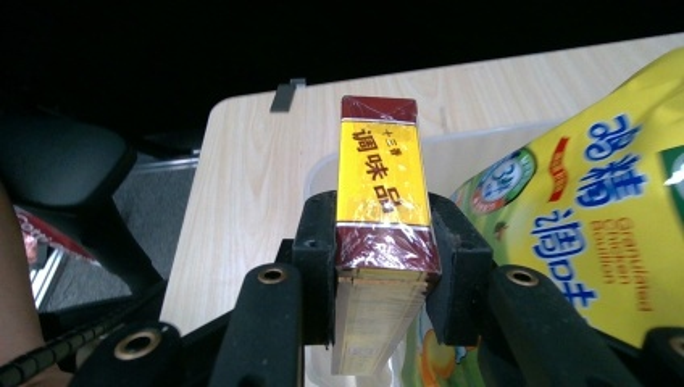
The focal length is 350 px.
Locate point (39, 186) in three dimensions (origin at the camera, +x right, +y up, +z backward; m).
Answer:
(-0.254, 0.006, -0.293)

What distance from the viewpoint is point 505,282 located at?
6.7cm

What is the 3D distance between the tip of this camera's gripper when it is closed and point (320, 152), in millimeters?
242

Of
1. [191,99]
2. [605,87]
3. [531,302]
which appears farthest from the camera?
[191,99]

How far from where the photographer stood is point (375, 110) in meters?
0.113

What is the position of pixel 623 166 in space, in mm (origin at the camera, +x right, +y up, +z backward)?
(101, 10, -125)

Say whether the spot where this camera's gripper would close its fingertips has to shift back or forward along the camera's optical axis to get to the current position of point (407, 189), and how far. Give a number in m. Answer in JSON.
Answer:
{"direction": "back", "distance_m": 0.023}

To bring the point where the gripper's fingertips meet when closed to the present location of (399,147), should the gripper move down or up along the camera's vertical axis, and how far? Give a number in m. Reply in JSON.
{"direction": "up", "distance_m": 0.019}

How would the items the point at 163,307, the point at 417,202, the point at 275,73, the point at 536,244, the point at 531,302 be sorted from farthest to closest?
the point at 275,73 > the point at 163,307 > the point at 536,244 > the point at 417,202 > the point at 531,302

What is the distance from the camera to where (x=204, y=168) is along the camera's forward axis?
35.6 centimetres

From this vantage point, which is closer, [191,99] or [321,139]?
[321,139]

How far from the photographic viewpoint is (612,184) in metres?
0.125

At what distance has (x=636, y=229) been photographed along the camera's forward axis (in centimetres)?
11.3

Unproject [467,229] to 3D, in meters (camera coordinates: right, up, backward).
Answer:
(0.029, -0.008, -0.081)

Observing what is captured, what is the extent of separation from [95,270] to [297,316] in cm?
135.1

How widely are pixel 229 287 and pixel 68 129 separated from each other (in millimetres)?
221

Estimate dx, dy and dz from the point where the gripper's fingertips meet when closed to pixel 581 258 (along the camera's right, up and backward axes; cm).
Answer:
(7.8, -1.7, -1.3)

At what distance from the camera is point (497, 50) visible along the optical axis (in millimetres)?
864

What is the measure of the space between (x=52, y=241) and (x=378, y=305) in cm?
140.1

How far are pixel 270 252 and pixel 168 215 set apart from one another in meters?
1.011

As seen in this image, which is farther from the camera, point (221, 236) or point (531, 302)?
point (221, 236)

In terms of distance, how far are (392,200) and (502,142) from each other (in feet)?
0.523

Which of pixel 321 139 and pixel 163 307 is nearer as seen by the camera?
pixel 163 307

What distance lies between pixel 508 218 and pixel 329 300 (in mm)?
120

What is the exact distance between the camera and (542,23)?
32.08 inches

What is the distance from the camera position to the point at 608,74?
0.355 meters

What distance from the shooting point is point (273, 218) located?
0.310 m
